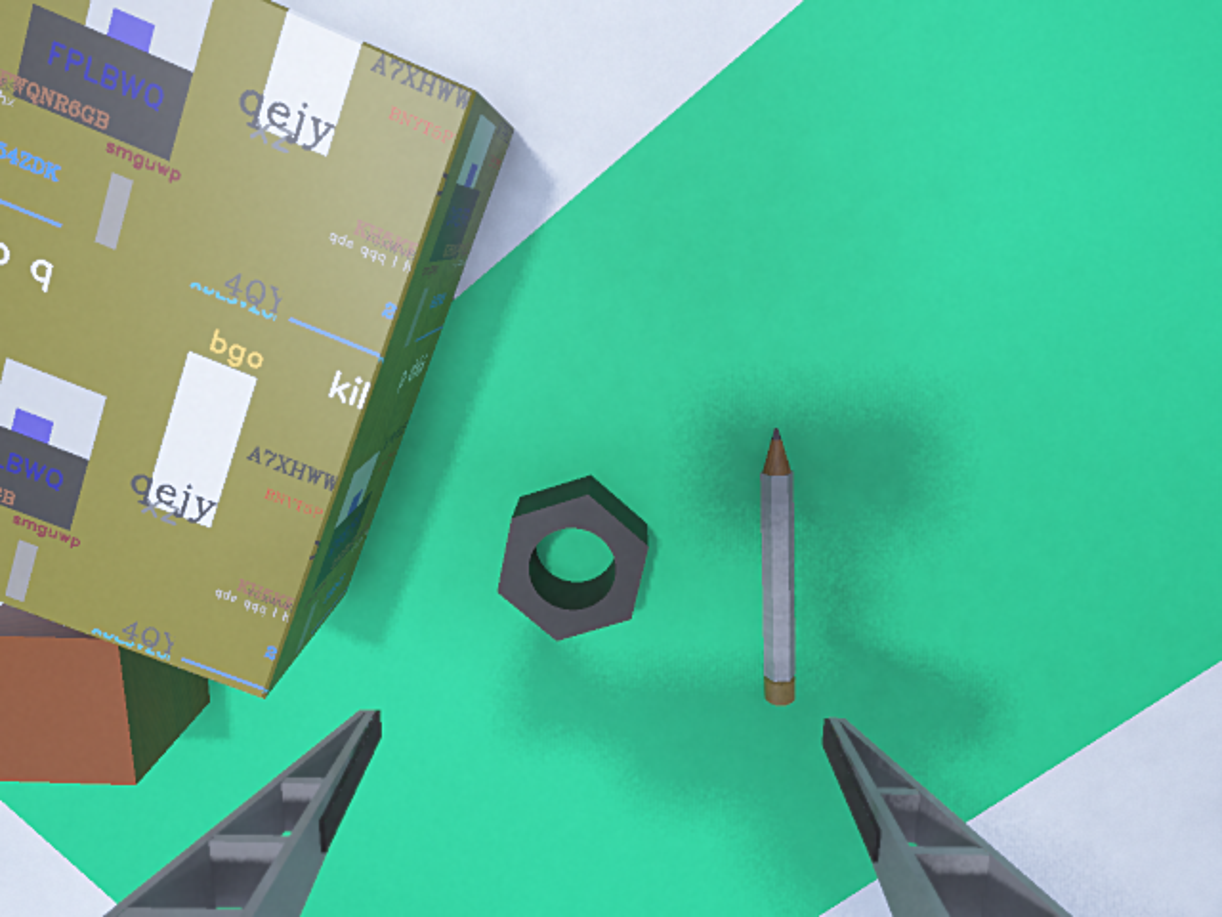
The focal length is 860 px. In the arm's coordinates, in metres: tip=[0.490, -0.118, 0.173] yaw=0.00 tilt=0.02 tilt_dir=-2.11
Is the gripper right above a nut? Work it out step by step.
Nut: pixel (554, 593)
Going straight down, the gripper lands at: (610, 528)
Error right in the image ≈ -0.016 m
Error up in the image ≈ -0.016 m
Image right, in the arm's axes = (cos(yaw), sin(yaw)) = (cos(0.00), sin(0.00)) = (1.000, 0.000)
Image up, in the arm's axes = (-sin(yaw), cos(yaw)) = (0.000, 1.000)
Move = error right × image right + error up × image up = -0.016 × (1.000, 0.000) + (-0.016) × (0.000, 1.000) = (-0.016, -0.016) m
Goal = tip + move = (0.490, -0.118) + (-0.016, -0.016) = (0.474, -0.134) m
Distance to move = √((-0.016)² + (-0.016)²) = 0.023 m
Lined up (within 0.02 m)? 0.023 ≥ 0.02, so no
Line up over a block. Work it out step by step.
Block: pixel (86, 705)
Going straight down, the gripper lands at: (610, 528)
Error right in the image ≈ -0.136 m
Error up in the image ≈ -0.037 m
Image right, in the arm's axes = (cos(yaw), sin(yaw)) = (cos(0.00), sin(0.00)) = (1.000, 0.000)
Image up, in the arm's axes = (-sin(yaw), cos(yaw)) = (0.000, 1.000)
Move = error right × image right + error up × image up = -0.136 × (1.000, 0.000) + (-0.037) × (0.000, 1.000) = (-0.136, -0.037) m
Goal = tip + move = (0.490, -0.118) + (-0.136, -0.037) = (0.354, -0.155) m
Distance to move = √((-0.136)² + (-0.037)²) = 0.141 m
Already lined up (within 0.02 m)? 0.141 ≥ 0.02, so no
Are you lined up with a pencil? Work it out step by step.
Pencil: pixel (778, 574)
Going straight down, the gripper lands at: (610, 528)
Error right in the image ≈ 0.049 m
Error up in the image ≈ -0.009 m
Image right, in the arm's axes = (cos(yaw), sin(yaw)) = (cos(0.00), sin(0.00)) = (1.000, 0.000)
Image up, in the arm's axes = (-sin(yaw), cos(yaw)) = (0.000, 1.000)
Move = error right × image right + error up × image up = 0.049 × (1.000, 0.000) + (-0.009) × (0.000, 1.000) = (0.049, -0.009) m
Goal = tip + move = (0.490, -0.118) + (0.049, -0.009) = (0.539, -0.127) m
Distance to move = √(0.049² + (-0.009)²) = 0.050 m
Lined up (within 0.02 m)? 0.050 ≥ 0.02, so no
